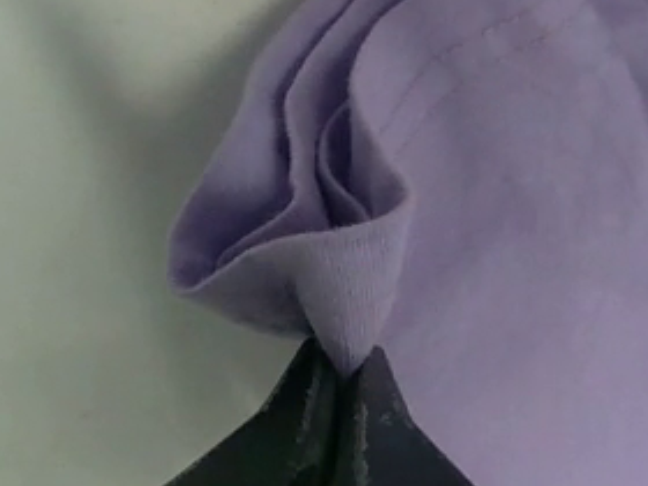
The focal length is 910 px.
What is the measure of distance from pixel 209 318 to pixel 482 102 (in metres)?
0.073

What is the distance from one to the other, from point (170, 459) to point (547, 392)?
9.7 centimetres

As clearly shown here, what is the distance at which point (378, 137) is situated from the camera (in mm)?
178

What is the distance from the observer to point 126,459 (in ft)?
0.666

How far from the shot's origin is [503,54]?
0.607 feet

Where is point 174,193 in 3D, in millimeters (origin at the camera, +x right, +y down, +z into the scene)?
(-28, -10, 177)

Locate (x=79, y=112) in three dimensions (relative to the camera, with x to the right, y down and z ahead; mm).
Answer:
(-43, -23, 164)

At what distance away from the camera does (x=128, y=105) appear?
0.166 m

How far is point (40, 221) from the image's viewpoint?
0.171 meters

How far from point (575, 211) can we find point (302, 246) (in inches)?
3.23

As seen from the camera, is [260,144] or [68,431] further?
[68,431]

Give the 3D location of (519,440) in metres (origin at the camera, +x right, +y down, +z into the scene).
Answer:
(0.052, 0.052, 0.237)

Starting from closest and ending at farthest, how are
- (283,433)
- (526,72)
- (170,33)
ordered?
(283,433) → (170,33) → (526,72)

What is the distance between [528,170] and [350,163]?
0.046 m

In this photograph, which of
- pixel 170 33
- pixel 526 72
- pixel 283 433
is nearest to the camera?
pixel 283 433

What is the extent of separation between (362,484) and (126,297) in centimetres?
10.8

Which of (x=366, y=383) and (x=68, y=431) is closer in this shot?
(x=366, y=383)

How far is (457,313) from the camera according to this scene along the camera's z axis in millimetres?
212

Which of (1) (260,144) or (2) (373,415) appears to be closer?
(2) (373,415)

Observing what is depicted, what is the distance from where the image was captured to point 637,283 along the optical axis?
0.737 feet

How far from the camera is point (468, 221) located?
0.661 feet

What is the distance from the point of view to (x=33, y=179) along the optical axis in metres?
0.167

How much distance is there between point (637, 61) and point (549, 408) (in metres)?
0.093
